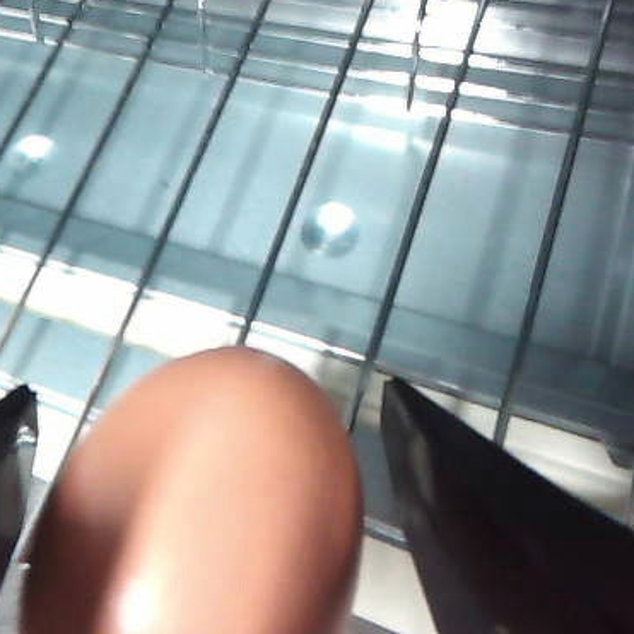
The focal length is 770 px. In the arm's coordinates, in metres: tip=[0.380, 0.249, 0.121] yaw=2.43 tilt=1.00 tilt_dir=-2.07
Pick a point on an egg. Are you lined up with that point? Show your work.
Egg: at (195, 499)
Going straight down, the gripper lands at: (214, 406)
Error right in the picture ≈ 0.004 m
Error up in the picture ≈ -0.019 m
Picture right, in the arm's axes = (cos(yaw), sin(yaw)) = (cos(2.43), sin(2.43)) = (-0.757, 0.653)
Picture up, in the arm's axes = (-sin(yaw), cos(yaw)) = (-0.653, -0.757)
Move = error right · picture right + error up · picture up = 0.004 · (-0.757, 0.653) + (-0.019) · (-0.653, -0.757) = (0.009, 0.017) m
New position = tip + move = (0.380, 0.249) + (0.009, 0.017) = (0.389, 0.266) m
Distance to move = √(0.009² + 0.017²) = 0.019 m
Lined up (within 0.02 m)? 0.019 < 0.02, so yes
